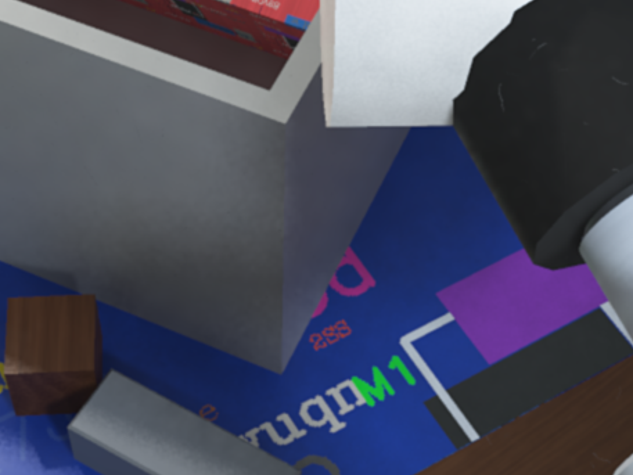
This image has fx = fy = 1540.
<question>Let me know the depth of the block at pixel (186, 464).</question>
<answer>59.3 cm from the camera.</answer>
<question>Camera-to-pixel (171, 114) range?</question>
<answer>53.3 cm, roughly.</answer>
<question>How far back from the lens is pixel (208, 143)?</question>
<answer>53.8 cm or so.</answer>
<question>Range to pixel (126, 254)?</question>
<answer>The depth is 62.5 cm.</answer>
